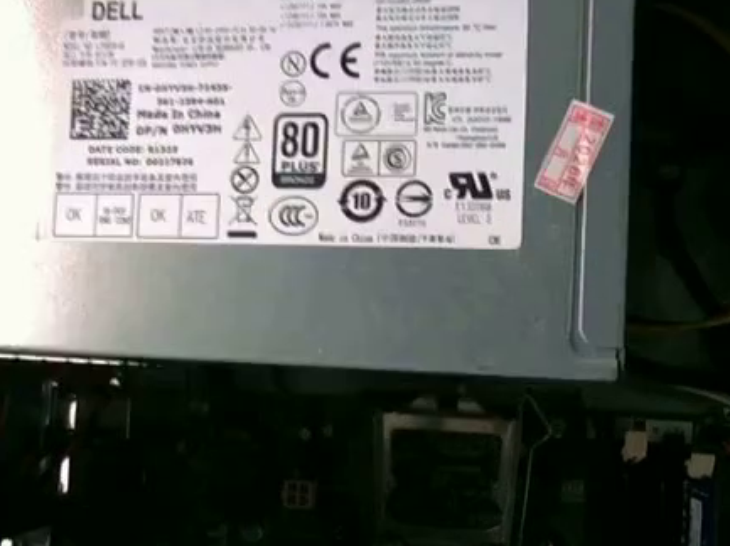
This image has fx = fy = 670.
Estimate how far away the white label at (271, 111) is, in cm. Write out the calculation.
Real size ~ 7.6 cm
Opposite edges: (62, 107), (524, 116)
Apparent size = sqrt((524 - 62)**2 + (116 - 107)**2) = 462 px
Depth = focal length * real size / apparent size = 670 * 7.6 / 462 = 11.0 cm
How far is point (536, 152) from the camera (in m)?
0.103
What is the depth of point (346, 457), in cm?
24.6
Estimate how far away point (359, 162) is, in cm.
10.6
